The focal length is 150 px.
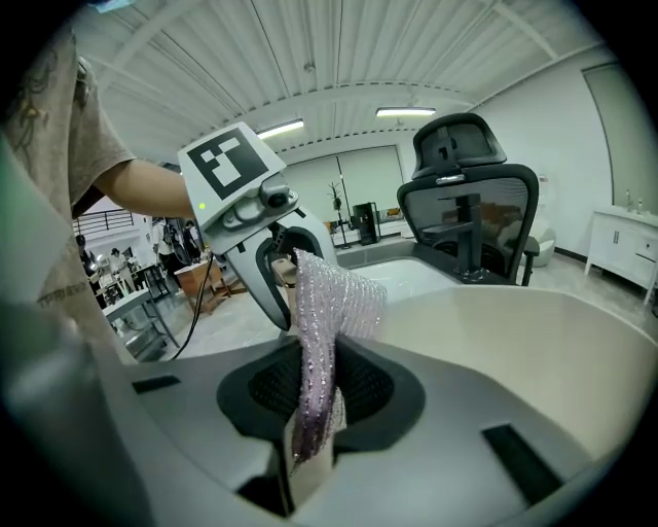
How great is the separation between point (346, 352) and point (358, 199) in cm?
434.6

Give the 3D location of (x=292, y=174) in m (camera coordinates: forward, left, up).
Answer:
(3.786, 0.931, 2.269)

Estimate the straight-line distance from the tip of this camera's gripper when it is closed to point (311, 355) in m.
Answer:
0.023

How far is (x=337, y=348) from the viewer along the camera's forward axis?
0.093 meters

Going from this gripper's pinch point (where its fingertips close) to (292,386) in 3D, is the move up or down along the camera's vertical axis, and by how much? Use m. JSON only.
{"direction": "down", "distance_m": 0.019}

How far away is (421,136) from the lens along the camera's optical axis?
429 millimetres

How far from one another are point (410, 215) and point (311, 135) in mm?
3709

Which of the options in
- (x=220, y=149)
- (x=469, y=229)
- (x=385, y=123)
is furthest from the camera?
(x=385, y=123)

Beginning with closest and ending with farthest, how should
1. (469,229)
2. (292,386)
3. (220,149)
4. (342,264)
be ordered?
(292,386) → (220,149) → (469,229) → (342,264)

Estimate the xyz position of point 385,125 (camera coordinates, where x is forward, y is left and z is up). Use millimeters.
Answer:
(2951, -1403, 3277)

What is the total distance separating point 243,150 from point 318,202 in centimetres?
416.9

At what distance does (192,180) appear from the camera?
9.8cm

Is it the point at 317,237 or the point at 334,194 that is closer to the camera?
the point at 317,237

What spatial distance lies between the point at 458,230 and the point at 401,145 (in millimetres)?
4628

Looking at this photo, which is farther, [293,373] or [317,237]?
[317,237]

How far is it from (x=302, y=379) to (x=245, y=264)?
10.9cm

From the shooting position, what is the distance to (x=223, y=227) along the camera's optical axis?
5.09 inches

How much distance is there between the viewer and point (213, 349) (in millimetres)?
1348

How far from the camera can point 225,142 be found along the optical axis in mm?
109

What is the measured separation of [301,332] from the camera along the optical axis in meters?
0.092

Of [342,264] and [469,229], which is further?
[342,264]

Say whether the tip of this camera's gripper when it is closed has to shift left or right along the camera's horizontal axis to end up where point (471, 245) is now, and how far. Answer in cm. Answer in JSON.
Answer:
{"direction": "right", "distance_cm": 31.7}

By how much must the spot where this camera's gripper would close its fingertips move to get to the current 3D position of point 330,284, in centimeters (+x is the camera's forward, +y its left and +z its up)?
(0.1, -0.9, 3.5)

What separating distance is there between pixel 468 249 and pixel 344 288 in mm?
337

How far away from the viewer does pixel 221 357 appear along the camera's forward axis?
59 millimetres

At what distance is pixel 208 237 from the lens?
124 mm

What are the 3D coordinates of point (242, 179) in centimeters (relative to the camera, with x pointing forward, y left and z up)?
(11.4, 7.3, 6.8)
